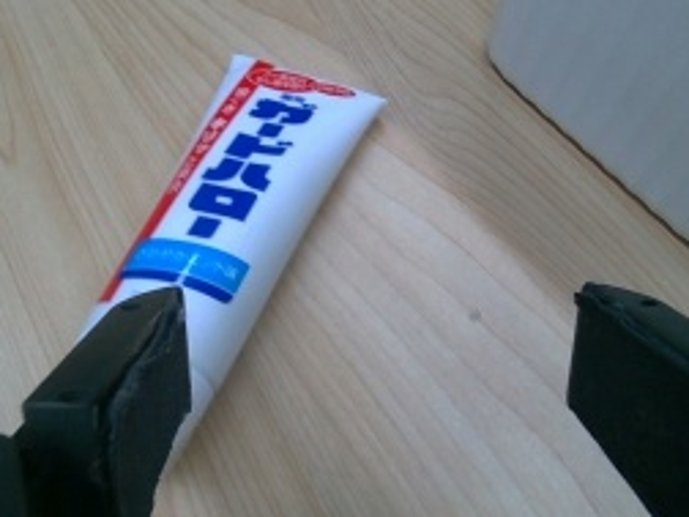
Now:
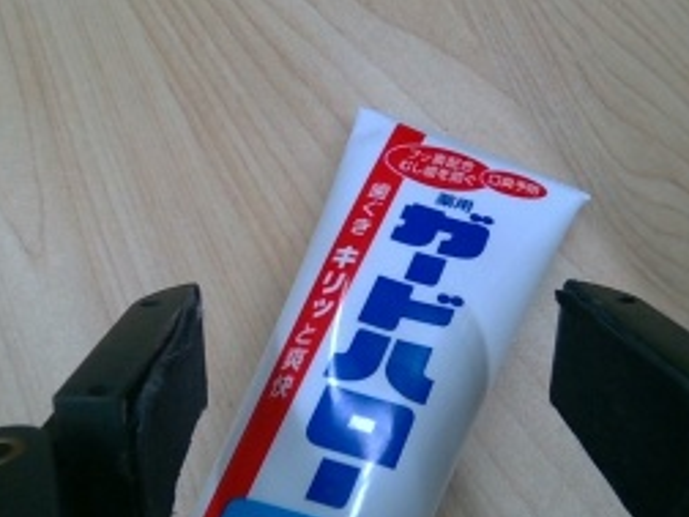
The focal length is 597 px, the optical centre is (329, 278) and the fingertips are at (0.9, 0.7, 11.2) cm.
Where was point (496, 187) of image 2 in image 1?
[320, 90]
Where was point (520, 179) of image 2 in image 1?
[338, 87]
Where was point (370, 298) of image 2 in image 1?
[232, 143]
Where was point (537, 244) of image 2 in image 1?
[347, 120]
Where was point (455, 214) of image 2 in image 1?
[292, 104]
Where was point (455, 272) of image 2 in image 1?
[289, 131]
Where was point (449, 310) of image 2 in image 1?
[284, 148]
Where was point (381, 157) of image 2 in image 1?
[245, 75]
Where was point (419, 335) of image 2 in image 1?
[263, 160]
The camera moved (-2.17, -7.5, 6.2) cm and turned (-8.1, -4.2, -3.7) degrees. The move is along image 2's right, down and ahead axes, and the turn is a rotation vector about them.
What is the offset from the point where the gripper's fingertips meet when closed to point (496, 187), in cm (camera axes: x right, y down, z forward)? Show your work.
In image 1: (320, 90)
Lens distortion: small
Corrected for the turn = (320, 90) rotated by (8.1, 4.2, 3.7) degrees = (380, -7)
Disparity in y = -7 - 187 = -194 px
Pixels from centre = -7 - 278 = -285 px
Depth = (focal length * move down - pixels from centre * move ahead) / disparity = (597 * (-7.5) - (-285) * 6.2) / (-194) = (-4477.5 - (-1767)) / (-194) = -2710.5 / (-194) = 14.0 cm
Right of the camera = (x - centre x) * depth / focal length = (496 - 329) * 14.0 / 597 = 3.9 cm
Down from the camera = (y - centre y) * depth / focal length = (187 - 278) * 14.0 / 597 = -2.1 cm
From the fingertips = (right, down, depth) - fingertips = (3.9, -2.1, 14.0) - (0.9, 0.7, 11.2) = (3.0, -2.8, 2.8) cm
Between the fingers? no
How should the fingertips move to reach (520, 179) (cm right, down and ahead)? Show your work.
In image 1: (338, 87)
Lens distortion: small
Corrected for the turn = (338, 87) rotated by (8.1, 4.2, 3.7) degrees = (400, -10)
Disparity in y = -10 - 179 = -189 px
Pixels from centre = -10 - 278 = -288 px
Depth = (focal length * move down - pixels from centre * move ahead) / disparity = (597 * (-7.5) - (-288) * 6.2) / (-189) = (-4477.5 - (-1785.6)) / (-189) = -2691.9 / (-189) = 14.2 cm
Right of the camera = (x - centre x) * depth / focal length = (520 - 329) * 14.2 / 597 = 4.5 cm
Down from the camera = (y - centre y) * depth / focal length = (179 - 278) * 14.2 / 597 = -2.4 cm
From the fingertips = (right, down, depth) - fingertips = (4.5, -2.4, 14.2) - (0.9, 0.7, 11.2) = (3.6, -3.1, 3.0) cm
Between the fingers? no
